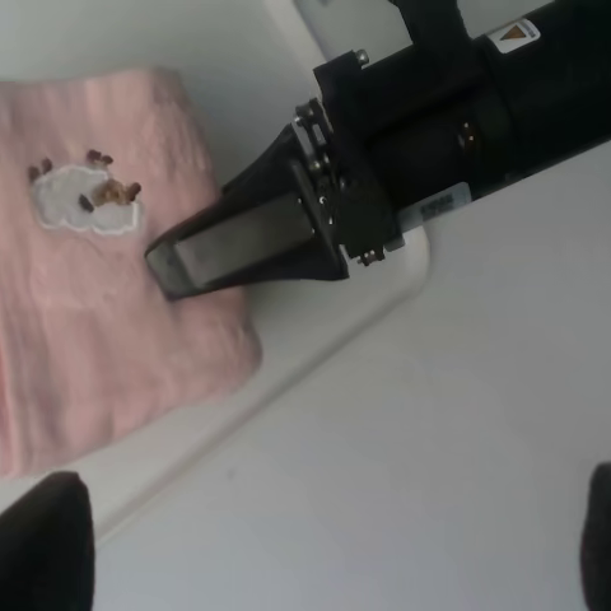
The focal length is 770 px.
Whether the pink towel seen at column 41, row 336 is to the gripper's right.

No.

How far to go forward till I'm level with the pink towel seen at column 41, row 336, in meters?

0.132

